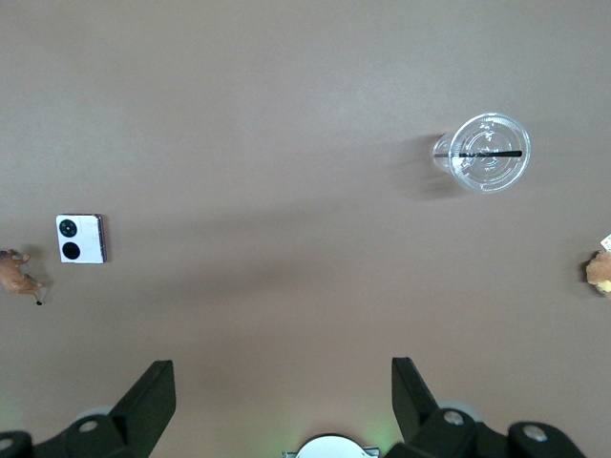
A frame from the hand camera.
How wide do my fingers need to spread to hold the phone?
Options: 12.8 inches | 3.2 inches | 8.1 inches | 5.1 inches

3.2 inches

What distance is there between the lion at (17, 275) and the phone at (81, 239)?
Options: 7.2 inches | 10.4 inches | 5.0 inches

5.0 inches

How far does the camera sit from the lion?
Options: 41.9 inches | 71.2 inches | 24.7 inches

24.7 inches

